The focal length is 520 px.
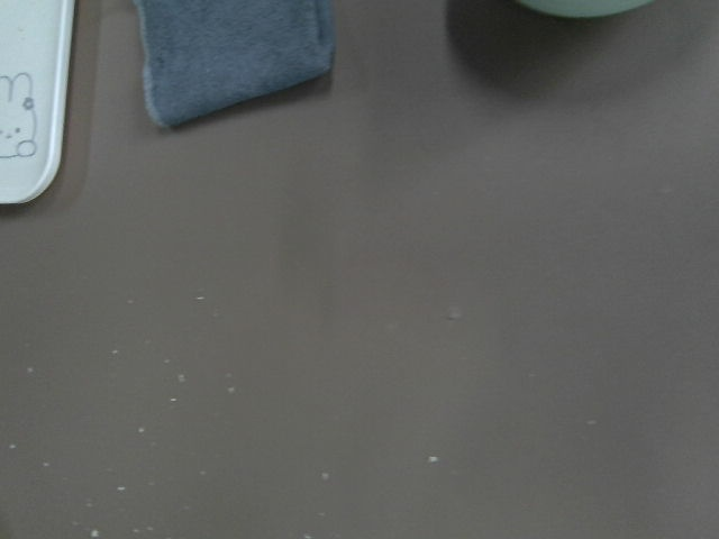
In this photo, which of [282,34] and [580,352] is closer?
[580,352]

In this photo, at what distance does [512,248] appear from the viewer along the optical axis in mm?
272

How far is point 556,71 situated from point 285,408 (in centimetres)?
23.8

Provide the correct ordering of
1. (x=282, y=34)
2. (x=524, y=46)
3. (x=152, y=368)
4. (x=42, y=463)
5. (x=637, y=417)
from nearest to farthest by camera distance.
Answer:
(x=637, y=417) < (x=524, y=46) < (x=282, y=34) < (x=152, y=368) < (x=42, y=463)

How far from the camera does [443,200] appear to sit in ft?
0.933

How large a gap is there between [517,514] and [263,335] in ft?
0.554

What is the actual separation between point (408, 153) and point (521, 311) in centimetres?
10.6

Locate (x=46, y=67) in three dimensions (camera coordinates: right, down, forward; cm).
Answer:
(-22.6, -14.4, 37.3)

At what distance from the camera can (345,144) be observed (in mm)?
304

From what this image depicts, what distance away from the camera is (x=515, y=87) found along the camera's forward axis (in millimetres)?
277

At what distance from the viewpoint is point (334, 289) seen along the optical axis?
300 millimetres

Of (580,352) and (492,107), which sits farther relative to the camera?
(492,107)

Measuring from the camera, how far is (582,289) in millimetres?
260

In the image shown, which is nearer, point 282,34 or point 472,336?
point 472,336

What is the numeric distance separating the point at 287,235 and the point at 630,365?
0.197 m

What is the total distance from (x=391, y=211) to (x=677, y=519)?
0.205m

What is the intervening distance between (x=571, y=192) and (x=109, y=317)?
0.296m

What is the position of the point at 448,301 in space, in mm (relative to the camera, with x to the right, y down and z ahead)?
(47, 18, 280)

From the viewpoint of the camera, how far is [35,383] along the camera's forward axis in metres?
0.362

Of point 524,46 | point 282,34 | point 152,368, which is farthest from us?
point 152,368

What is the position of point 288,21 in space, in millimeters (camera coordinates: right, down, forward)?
(-43, -146, 308)

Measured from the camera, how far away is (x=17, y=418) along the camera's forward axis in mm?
365

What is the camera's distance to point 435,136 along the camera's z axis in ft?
0.945
